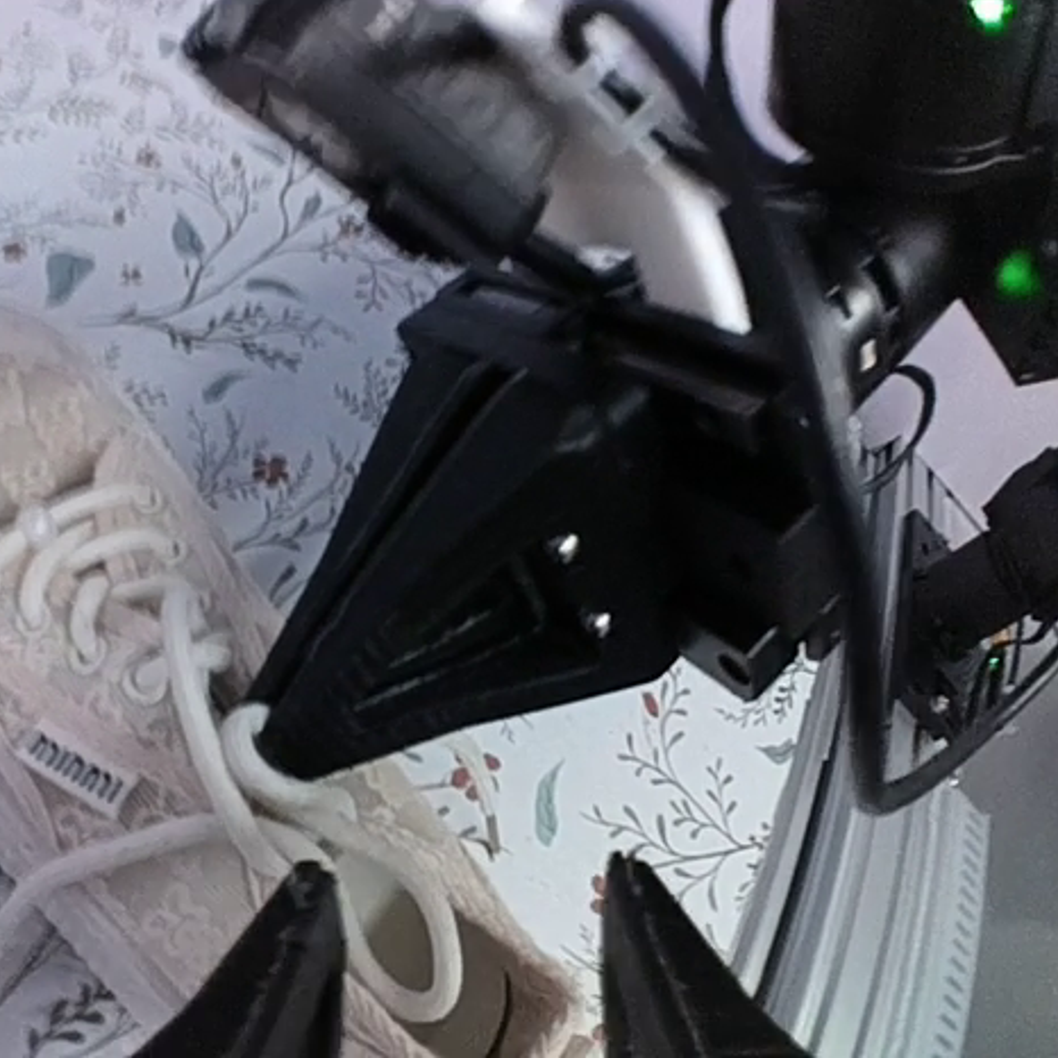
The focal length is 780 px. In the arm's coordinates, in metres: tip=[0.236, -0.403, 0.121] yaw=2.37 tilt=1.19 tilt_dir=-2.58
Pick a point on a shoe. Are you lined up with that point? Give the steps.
Shoe: at (60, 632)
Going straight down, the gripper lands at: (245, 948)
Error right in the image ≈ -0.063 m
Error up in the image ≈ 0.050 m
Image right, in the arm's axes = (cos(yaw), sin(yaw)) = (cos(2.37), sin(2.37)) = (-0.717, 0.697)
Image up, in the arm's axes = (-sin(yaw), cos(yaw)) = (-0.697, -0.717)
Move = error right * image right + error up * image up = -0.063 * (-0.717, 0.697) + 0.050 * (-0.697, -0.717) = (0.010, -0.080) m
Goal = tip + move = (0.236, -0.403) + (0.010, -0.080) = (0.246, -0.483) m
Length of the move = sqrt(0.010^2 + (-0.080)^2) = 0.081 m
Lined up (within 0.02 m)? 0.081 >= 0.02, so no
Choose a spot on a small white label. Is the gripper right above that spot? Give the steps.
Small white label: at (51, 752)
Going straight down, the gripper lands at: (245, 948)
Error right in the image ≈ -0.058 m
Error up in the image ≈ 0.023 m
Image right, in the arm's axes = (cos(yaw), sin(yaw)) = (cos(2.37), sin(2.37)) = (-0.717, 0.697)
Image up, in the arm's axes = (-sin(yaw), cos(yaw)) = (-0.697, -0.717)
Move = error right * image right + error up * image up = -0.058 * (-0.717, 0.697) + 0.023 * (-0.697, -0.717) = (0.026, -0.057) m
Goal = tip + move = (0.236, -0.403) + (0.026, -0.057) = (0.262, -0.460) m
Length of the move = sqrt(0.026^2 + (-0.057)^2) = 0.063 m
Lined up (within 0.02 m)? 0.063 >= 0.02, so no
